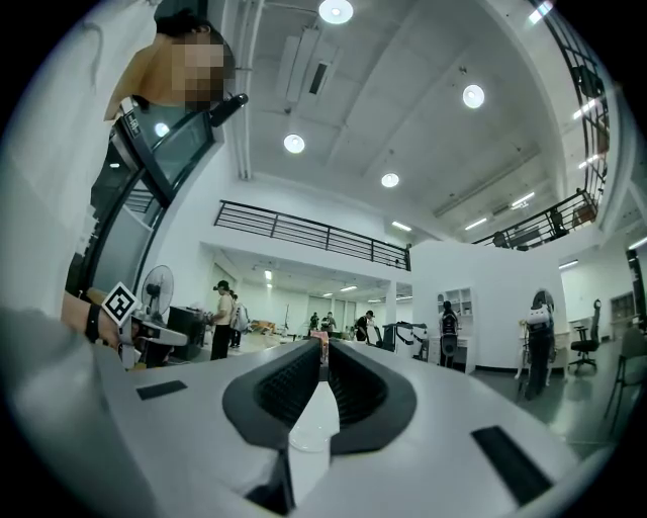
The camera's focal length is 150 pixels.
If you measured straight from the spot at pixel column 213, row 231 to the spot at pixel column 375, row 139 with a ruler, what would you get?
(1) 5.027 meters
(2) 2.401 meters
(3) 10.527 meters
(1) 5.027 meters
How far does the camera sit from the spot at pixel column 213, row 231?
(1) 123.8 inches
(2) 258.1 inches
(1) 123.8 inches
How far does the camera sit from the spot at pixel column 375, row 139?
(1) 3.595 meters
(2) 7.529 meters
(1) 3.595 meters
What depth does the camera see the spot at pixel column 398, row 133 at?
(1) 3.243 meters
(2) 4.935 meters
(1) 3.243 meters
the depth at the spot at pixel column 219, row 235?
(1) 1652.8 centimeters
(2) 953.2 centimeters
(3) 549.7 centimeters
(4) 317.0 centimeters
(4) 317.0 centimeters
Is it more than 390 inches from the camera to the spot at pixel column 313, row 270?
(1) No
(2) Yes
(1) No
